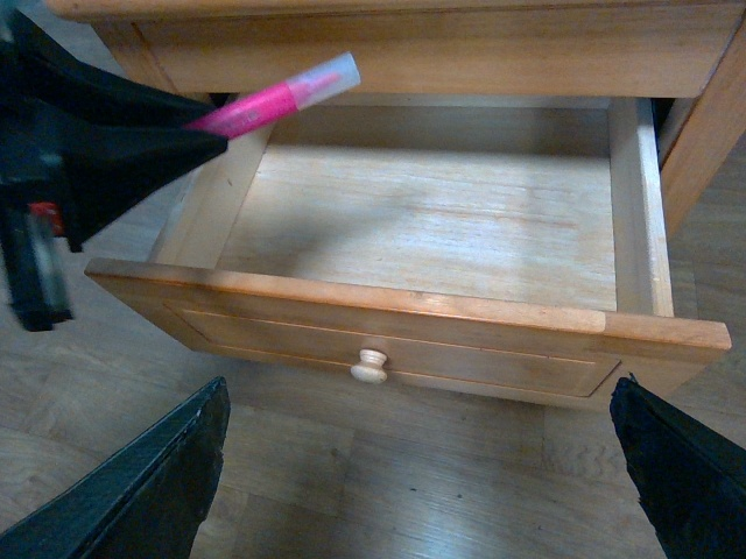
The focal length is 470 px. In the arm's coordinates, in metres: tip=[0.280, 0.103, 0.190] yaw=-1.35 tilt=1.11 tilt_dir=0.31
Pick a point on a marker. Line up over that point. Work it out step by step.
Marker: pixel (274, 98)
Spot straight below the gripper: (457, 549)
Offset right in the picture ≈ -0.065 m
Offset up in the picture ≈ 0.165 m
Picture right, in the arm's axes = (cos(yaw), sin(yaw)) = (cos(-1.35), sin(-1.35)) = (0.219, -0.976)
Picture up, in the arm's axes = (-sin(yaw), cos(yaw)) = (0.976, 0.219)
Move = offset right × picture right + offset up × picture up = -0.065 × (0.219, -0.976) + 0.165 × (0.976, 0.219) = (0.147, 0.100) m
New position = tip + move = (0.280, 0.103) + (0.147, 0.100) = (0.427, 0.203) m
Distance to move = √(0.147² + 0.100²) = 0.178 m
Lined up before moving (within 0.02 m)? 0.178 ≥ 0.02, so no
